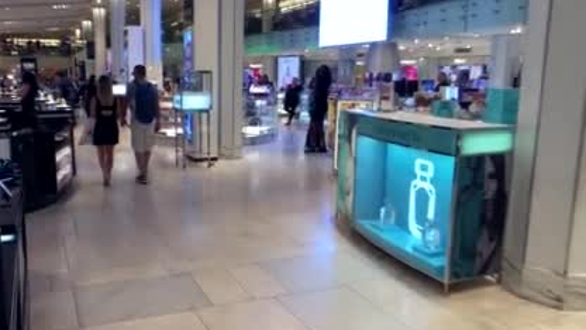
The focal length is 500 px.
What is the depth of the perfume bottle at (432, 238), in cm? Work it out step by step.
Edges: (431, 219), (432, 254)
Real size ~ 26.6 cm
Apparent size = sqrt((432 - 431)**2 + (254 - 219)**2) = 35 px
Distance from the camera = focal length * real size / apparent size = 500 * 26.6 / 35 = 380.0 cm
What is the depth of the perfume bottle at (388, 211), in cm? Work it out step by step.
Edges: (387, 200), (387, 225)
Real size ~ 22.2 cm
Apparent size = 225 - 200 = 25 px
Distance from the camera = focal length * real size / apparent size = 500 * 22.2 / 25 = 444.0 cm
